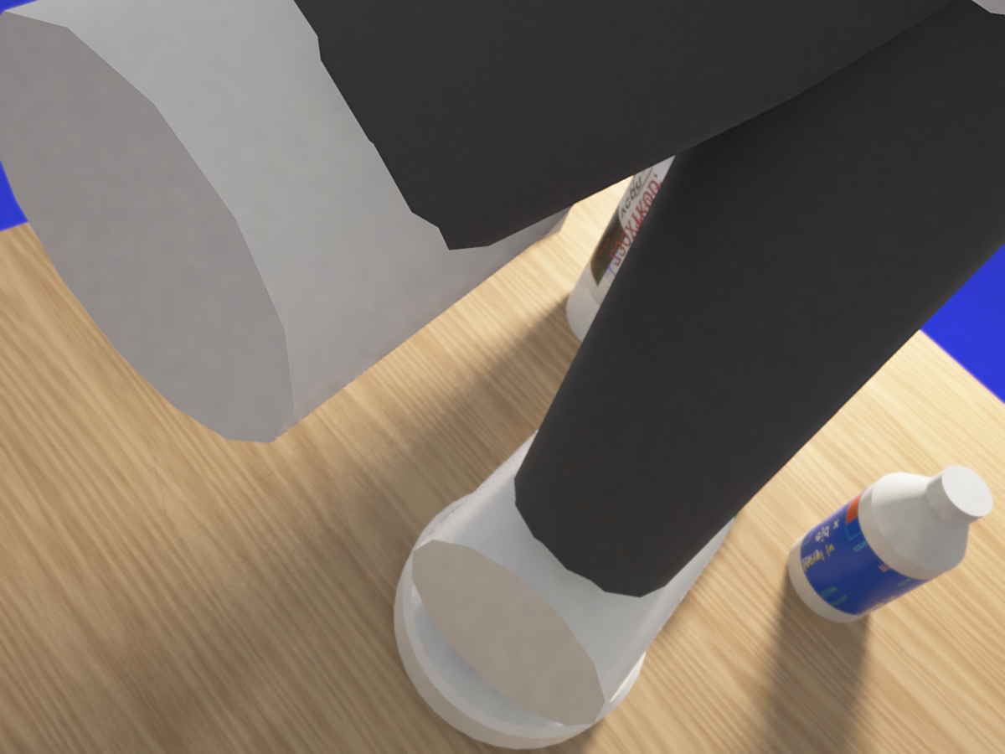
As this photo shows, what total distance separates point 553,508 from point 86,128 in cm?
20.5

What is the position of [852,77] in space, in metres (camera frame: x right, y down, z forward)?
(0.068, -0.058, 0.165)

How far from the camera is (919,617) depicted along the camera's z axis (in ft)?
1.823

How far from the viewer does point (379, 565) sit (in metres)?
0.476

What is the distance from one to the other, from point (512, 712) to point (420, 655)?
0.172 ft

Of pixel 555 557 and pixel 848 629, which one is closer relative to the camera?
pixel 555 557

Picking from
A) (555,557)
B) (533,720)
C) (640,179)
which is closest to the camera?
(555,557)

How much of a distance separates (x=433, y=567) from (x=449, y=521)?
2.2 cm

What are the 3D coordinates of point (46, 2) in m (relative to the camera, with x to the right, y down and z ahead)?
(-0.089, -0.073, 0.166)

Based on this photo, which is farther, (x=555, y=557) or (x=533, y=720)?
(x=533, y=720)

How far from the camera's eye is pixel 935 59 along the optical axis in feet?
0.502

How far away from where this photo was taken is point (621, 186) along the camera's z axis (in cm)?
71.6

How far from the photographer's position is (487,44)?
0.510ft

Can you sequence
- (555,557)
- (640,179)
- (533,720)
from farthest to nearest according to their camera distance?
(640,179) > (533,720) > (555,557)

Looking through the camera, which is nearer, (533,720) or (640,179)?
(533,720)

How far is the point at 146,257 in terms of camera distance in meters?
0.185

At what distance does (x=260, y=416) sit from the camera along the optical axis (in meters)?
0.195

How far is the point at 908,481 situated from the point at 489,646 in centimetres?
26.2

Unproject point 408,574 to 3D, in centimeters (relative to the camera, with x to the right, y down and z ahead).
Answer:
(-4.9, 10.3, 44.3)

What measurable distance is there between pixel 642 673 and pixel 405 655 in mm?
139

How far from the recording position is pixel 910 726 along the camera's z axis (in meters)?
0.510

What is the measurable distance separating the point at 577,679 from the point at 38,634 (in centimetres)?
26.3

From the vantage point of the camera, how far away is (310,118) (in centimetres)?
16.5
